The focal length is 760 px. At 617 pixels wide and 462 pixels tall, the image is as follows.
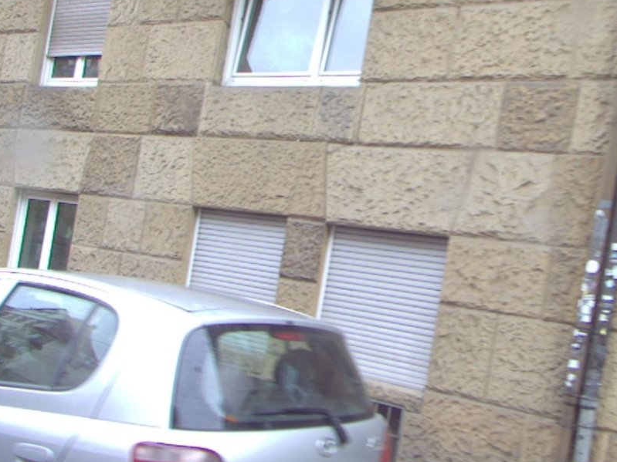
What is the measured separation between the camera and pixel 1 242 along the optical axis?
11.0 meters

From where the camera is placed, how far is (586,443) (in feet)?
18.7

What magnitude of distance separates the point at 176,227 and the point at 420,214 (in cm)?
317

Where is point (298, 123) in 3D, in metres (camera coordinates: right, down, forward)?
(-0.08, -1.08, 8.19)

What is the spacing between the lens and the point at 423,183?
23.5 ft

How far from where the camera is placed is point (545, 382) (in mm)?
6113

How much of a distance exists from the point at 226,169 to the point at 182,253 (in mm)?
1069

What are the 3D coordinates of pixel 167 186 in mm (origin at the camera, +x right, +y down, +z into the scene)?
(-1623, -485, 9219)

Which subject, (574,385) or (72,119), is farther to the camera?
(72,119)

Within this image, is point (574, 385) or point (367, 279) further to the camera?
point (367, 279)

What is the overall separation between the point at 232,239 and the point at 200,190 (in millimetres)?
670

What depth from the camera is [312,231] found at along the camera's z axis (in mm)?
7842

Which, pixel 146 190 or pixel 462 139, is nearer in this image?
pixel 462 139

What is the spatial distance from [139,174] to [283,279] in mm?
2605

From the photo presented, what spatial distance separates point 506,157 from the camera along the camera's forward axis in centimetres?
668

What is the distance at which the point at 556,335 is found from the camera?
6.13 metres

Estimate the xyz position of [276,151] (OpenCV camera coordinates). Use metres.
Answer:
(-0.32, -0.80, 8.29)

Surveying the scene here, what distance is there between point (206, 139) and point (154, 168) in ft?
2.92

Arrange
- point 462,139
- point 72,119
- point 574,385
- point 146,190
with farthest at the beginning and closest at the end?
point 72,119 → point 146,190 → point 462,139 → point 574,385

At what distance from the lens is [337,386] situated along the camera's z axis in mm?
3666

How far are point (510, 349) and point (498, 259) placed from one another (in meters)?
0.78

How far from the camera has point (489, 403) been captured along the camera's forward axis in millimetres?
6372

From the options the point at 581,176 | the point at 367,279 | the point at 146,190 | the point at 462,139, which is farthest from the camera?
the point at 146,190
